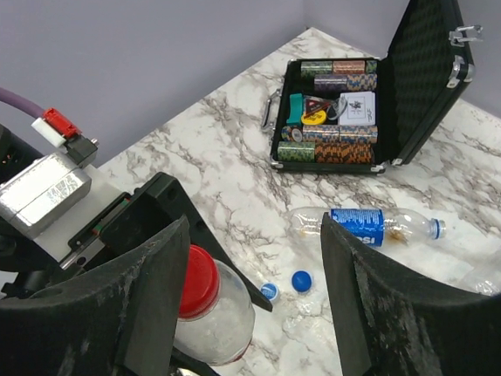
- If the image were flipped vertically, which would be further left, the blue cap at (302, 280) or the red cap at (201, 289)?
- The red cap.
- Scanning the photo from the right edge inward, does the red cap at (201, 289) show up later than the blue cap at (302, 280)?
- Yes.
